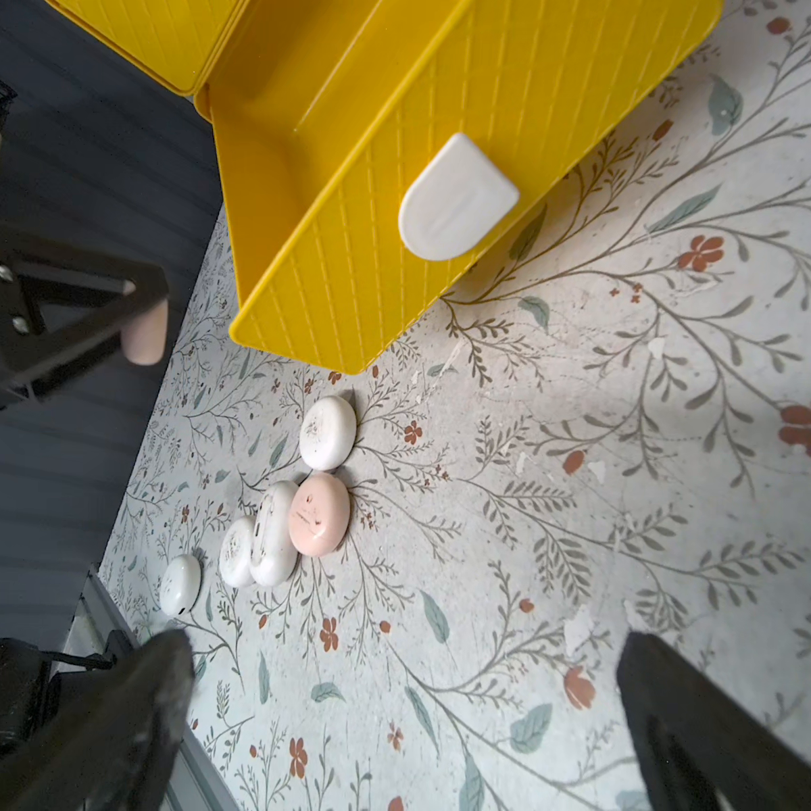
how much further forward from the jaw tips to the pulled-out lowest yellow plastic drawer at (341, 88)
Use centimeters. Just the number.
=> 27.5
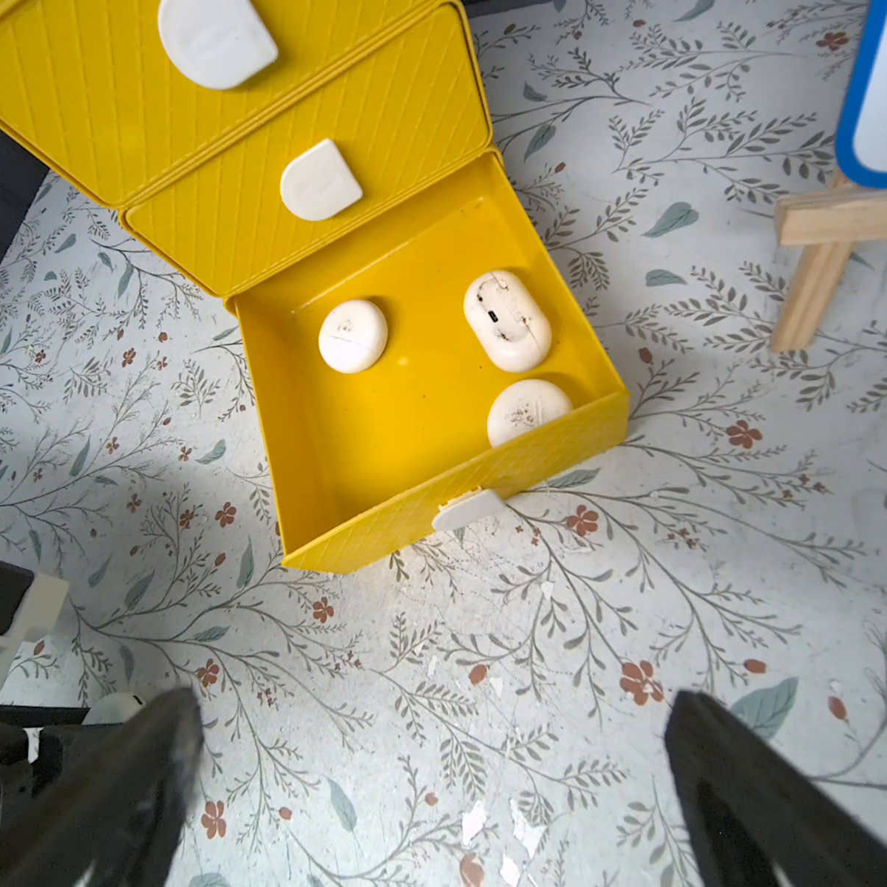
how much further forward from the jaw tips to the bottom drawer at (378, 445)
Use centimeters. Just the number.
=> 23.0
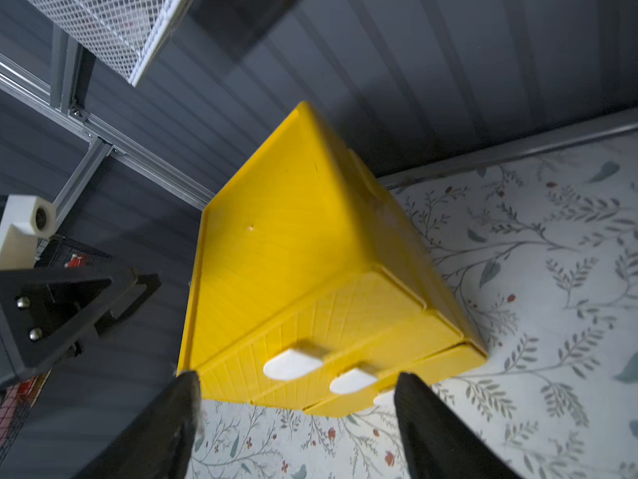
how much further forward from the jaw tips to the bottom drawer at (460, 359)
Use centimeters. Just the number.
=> 11.0
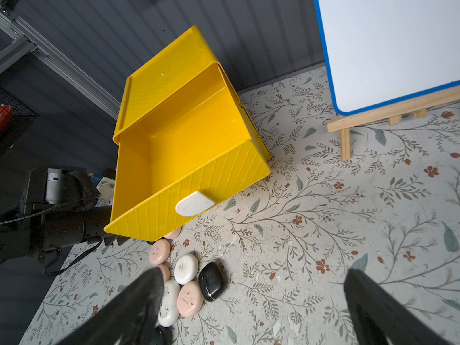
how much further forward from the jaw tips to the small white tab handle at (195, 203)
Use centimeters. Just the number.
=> 11.2
